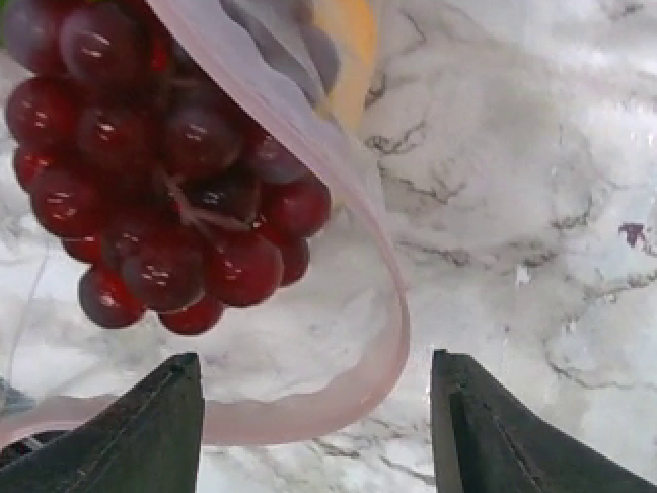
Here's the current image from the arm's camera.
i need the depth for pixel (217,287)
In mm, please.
about 192 mm
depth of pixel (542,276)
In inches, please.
about 12.6 in
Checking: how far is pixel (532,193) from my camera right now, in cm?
about 32.1 cm
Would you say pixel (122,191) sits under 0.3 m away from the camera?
yes
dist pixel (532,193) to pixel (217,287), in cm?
about 17.2 cm
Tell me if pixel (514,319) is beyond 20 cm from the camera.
yes
